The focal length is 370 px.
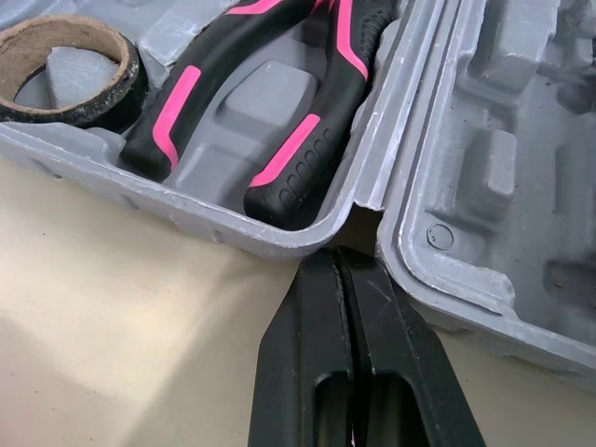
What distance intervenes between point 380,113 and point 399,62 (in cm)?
2.1

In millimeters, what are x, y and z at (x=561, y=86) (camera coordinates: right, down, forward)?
(90, -49, 125)

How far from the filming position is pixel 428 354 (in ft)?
0.197

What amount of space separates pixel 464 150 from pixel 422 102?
2.3cm

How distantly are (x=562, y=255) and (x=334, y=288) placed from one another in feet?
0.229

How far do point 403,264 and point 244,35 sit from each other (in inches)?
3.31

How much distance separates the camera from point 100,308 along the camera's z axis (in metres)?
0.088

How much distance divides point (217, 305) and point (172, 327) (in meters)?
0.012

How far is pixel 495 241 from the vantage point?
0.327ft

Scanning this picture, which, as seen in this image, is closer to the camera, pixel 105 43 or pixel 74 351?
pixel 74 351

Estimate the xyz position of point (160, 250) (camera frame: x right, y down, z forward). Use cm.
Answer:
(-3.7, 0.6, 9.4)

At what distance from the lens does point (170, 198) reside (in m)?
0.080

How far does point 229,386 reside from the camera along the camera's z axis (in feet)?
0.273

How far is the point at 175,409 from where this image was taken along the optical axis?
0.081 meters

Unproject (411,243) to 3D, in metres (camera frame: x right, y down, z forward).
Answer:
(0.023, 0.004, 0.077)

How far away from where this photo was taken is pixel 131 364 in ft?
0.275

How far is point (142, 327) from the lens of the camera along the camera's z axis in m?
0.087

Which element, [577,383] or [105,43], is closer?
[577,383]

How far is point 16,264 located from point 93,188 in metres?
0.028

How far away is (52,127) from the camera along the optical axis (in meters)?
0.087
